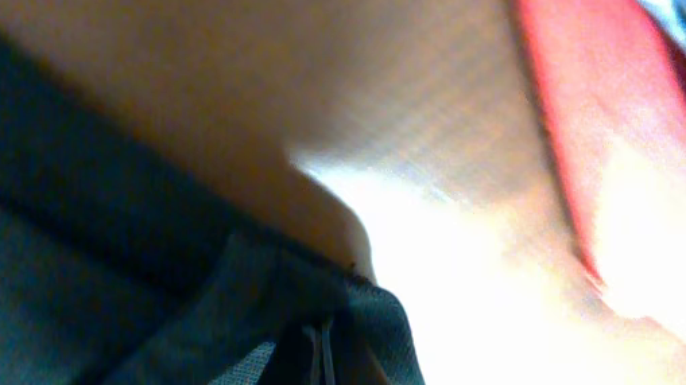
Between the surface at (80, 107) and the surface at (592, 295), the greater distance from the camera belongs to the surface at (592, 295).
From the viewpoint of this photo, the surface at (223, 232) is 8.6 cm away.
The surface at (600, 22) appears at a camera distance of 7.3 cm.
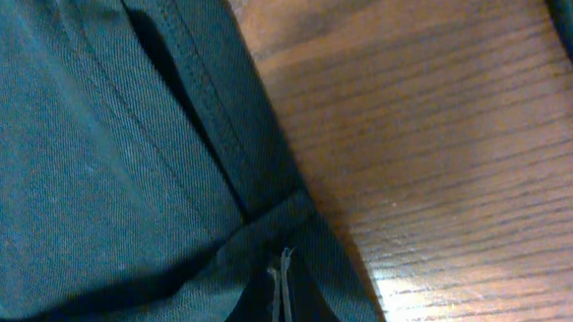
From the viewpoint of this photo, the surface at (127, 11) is 9.8 cm away.
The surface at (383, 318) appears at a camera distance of 10.8 cm.
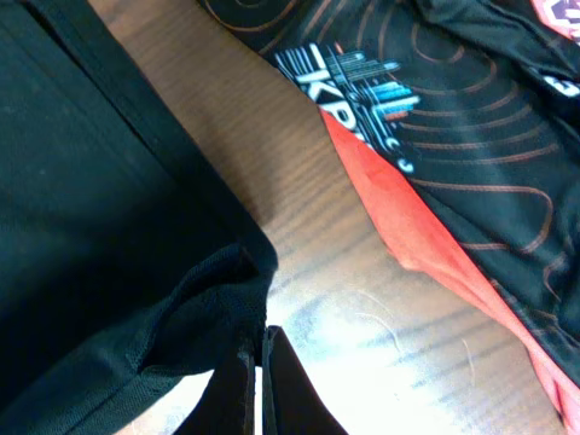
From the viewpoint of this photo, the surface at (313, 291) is 22.9 cm away.
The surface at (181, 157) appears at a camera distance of 21.2 cm.
